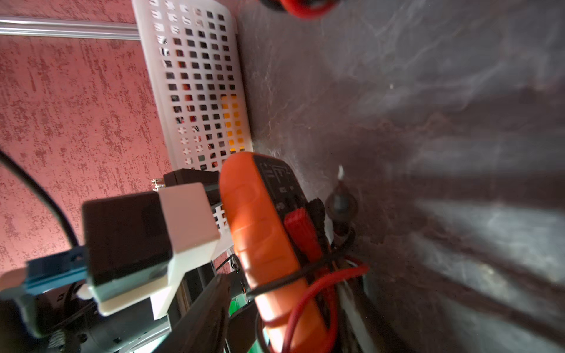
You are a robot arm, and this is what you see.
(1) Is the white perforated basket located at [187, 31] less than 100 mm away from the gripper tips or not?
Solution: No
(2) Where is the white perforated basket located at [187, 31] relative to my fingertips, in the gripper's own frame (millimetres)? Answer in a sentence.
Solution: The fingertips will meet the white perforated basket located at [187, 31] after a gripper-frame move of 98 mm to the left, 119 mm up and 183 mm forward.
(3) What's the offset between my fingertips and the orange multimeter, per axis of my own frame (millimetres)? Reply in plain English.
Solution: Estimate: 4 mm to the left, 24 mm up and 8 mm back.
